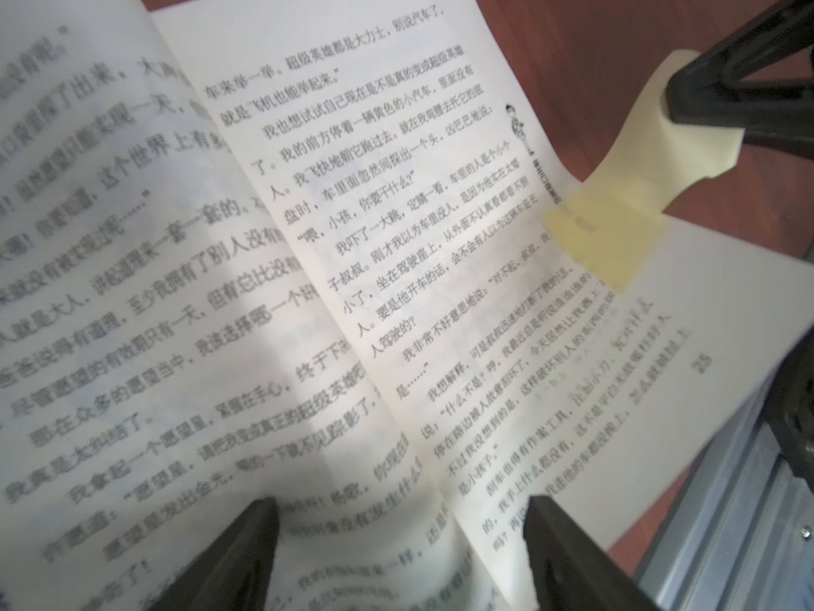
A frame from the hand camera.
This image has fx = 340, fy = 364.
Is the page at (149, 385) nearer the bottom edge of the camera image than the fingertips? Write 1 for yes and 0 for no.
0.

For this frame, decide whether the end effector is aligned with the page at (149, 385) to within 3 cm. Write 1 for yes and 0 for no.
0

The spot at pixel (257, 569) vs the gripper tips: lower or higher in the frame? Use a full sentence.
In the frame, the spot at pixel (257, 569) appears lower than the gripper tips.

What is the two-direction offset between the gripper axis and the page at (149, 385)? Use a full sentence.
Aligning the claw with the page at (149, 385) in the gripper's own frame takes 2.7 in left and 1.2 in up.

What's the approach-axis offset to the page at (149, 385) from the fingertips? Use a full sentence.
Measured along the approach axis, the fingertips are short of the page at (149, 385) by 0.4 in.

